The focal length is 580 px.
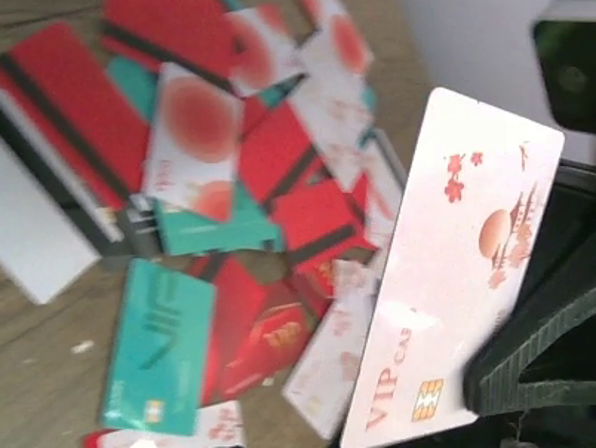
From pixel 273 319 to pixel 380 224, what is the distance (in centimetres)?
15.7

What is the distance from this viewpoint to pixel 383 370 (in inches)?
5.22

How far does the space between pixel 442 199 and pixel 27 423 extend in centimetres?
21.6

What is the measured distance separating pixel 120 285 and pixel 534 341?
0.217m

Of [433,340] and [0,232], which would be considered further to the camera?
[0,232]

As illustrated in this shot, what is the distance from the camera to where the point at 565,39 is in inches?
6.58

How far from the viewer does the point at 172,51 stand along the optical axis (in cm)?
36.5

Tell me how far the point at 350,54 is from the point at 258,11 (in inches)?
4.37

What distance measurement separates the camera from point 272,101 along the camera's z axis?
42.1 cm

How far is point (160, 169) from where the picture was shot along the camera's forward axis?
334 mm

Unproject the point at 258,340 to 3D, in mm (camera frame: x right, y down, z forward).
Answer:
(-24, 73, 364)

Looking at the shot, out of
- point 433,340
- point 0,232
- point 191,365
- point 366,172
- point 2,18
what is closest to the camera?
point 433,340

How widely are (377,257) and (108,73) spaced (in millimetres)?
248

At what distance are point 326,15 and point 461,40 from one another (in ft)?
0.695

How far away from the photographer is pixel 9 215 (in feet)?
0.895

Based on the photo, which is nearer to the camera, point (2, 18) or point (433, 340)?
point (433, 340)

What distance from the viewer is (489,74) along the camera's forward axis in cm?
64.2

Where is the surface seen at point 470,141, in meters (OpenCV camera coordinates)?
(0.038, -0.018, 0.126)

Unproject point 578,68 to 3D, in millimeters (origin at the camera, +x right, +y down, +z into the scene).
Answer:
(85, -47, 170)

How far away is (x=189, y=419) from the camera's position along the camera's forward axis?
0.313m

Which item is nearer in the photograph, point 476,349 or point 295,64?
point 476,349

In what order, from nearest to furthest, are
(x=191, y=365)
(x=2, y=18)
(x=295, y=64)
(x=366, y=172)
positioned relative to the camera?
1. (x=2, y=18)
2. (x=191, y=365)
3. (x=295, y=64)
4. (x=366, y=172)

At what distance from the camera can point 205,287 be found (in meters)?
0.342
